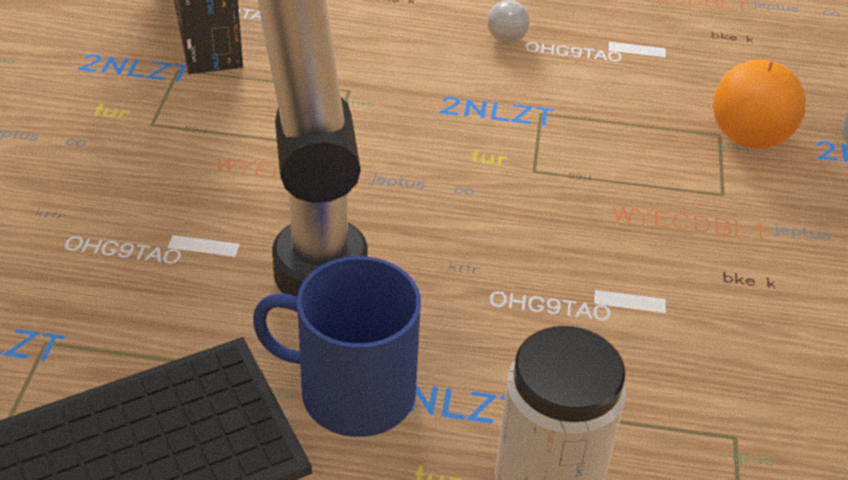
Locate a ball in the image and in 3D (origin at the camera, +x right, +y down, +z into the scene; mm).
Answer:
(508, 21), at (83, -215, 1192)

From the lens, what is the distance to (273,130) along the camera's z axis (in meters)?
1.111

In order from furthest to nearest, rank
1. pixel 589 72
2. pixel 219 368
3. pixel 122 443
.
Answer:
pixel 589 72 > pixel 219 368 > pixel 122 443

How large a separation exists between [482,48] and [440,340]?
15.37 inches

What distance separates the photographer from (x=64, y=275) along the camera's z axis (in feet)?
3.184

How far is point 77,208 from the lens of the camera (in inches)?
40.42

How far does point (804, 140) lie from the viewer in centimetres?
113.1

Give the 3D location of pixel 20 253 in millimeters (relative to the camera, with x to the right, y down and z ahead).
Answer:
(-328, 11, 986)

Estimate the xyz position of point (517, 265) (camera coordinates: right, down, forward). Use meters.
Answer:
(0.077, 0.021, 0.999)

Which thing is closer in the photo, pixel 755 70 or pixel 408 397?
pixel 408 397

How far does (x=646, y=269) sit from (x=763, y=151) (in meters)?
0.203

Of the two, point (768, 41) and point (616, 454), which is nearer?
point (616, 454)

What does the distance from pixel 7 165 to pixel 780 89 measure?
682 mm

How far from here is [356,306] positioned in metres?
0.892

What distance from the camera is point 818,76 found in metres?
1.204

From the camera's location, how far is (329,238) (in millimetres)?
924

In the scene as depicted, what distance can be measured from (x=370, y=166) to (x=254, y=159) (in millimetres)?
104

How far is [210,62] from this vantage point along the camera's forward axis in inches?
45.73
